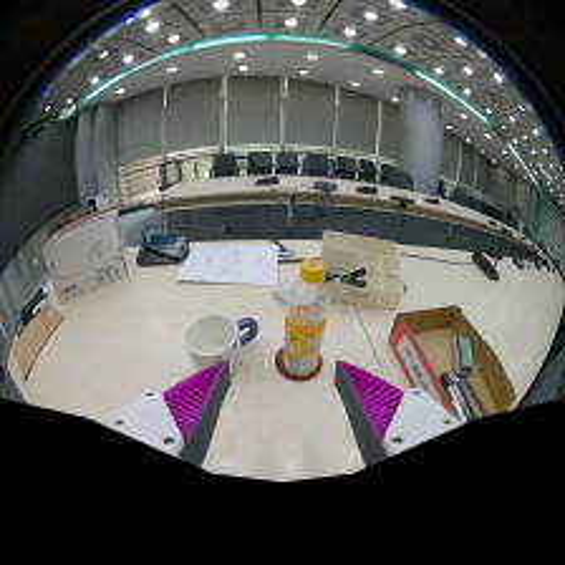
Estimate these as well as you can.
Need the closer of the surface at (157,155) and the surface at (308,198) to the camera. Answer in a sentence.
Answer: Weighing the surface at (157,155) against the surface at (308,198) for camera distance, the nearer is the surface at (308,198).
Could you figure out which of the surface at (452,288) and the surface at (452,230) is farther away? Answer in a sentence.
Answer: Of the two, the surface at (452,288) and the surface at (452,230), the farther is the surface at (452,230).
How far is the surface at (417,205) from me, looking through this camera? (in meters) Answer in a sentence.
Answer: Seen from the camera, the surface at (417,205) lies at a depth of 1.76 m.
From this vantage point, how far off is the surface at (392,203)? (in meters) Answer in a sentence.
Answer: The surface at (392,203) is at a depth of 1.74 m.
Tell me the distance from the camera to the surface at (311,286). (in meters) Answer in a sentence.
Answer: The z-distance from the camera to the surface at (311,286) is 0.27 m.
